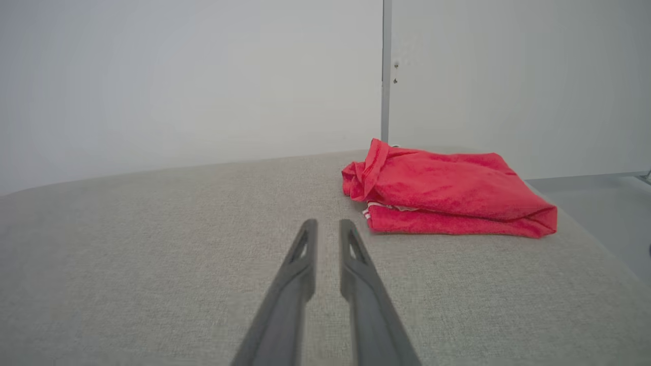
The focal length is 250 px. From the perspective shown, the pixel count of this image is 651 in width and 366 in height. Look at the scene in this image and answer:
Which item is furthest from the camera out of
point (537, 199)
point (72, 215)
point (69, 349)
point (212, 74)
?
point (212, 74)

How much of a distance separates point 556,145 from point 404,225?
854 mm

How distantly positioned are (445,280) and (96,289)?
344 millimetres

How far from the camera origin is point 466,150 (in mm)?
477

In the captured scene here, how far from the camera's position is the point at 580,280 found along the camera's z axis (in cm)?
21.7

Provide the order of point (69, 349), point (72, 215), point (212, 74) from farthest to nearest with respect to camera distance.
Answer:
point (212, 74)
point (72, 215)
point (69, 349)

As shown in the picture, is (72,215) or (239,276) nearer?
(239,276)

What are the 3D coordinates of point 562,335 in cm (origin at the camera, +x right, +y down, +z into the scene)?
(18.2, 11.6, 17.9)

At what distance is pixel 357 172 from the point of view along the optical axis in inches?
12.67

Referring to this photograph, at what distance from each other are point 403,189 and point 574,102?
834 millimetres

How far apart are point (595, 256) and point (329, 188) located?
301 millimetres

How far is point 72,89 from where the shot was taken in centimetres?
59.3

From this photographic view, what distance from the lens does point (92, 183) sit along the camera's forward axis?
1.589 ft

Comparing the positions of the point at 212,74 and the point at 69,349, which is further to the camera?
the point at 212,74

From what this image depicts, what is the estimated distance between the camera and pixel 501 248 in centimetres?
25.6

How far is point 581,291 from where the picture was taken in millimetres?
208

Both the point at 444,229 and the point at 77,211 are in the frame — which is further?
the point at 77,211

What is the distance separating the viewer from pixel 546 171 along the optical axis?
82.3cm

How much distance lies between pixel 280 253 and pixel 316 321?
0.08 meters

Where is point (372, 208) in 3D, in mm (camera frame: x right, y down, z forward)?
(56, 30, 286)

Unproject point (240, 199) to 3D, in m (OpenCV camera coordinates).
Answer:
(-0.117, 0.023, 0.350)

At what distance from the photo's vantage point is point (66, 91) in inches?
23.37

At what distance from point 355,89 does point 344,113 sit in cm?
6.8
